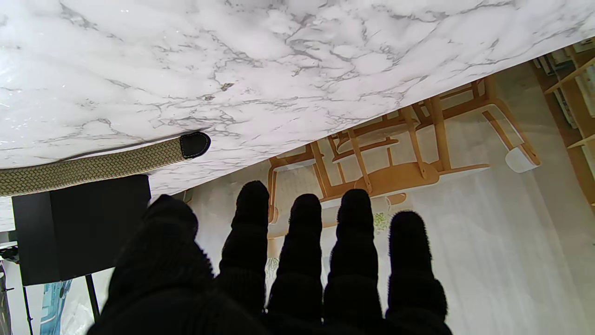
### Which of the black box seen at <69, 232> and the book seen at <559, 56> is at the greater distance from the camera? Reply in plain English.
The book is the more distant one.

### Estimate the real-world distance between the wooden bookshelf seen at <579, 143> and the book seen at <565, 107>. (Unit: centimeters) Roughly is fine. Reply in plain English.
Approximately 7cm.

